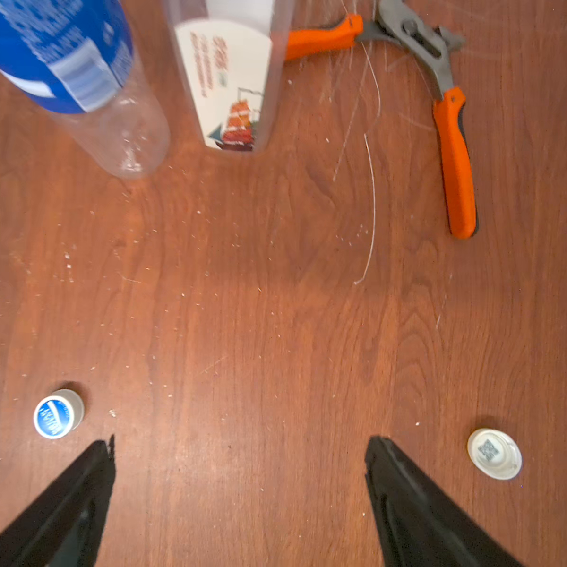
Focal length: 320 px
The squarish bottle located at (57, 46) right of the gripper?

no

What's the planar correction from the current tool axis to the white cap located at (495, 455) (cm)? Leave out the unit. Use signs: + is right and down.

18.8, 12.8

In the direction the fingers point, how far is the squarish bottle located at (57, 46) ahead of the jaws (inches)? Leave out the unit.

3.3

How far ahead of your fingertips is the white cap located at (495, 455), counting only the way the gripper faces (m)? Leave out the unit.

0.095

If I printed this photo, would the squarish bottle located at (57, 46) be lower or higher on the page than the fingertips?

higher

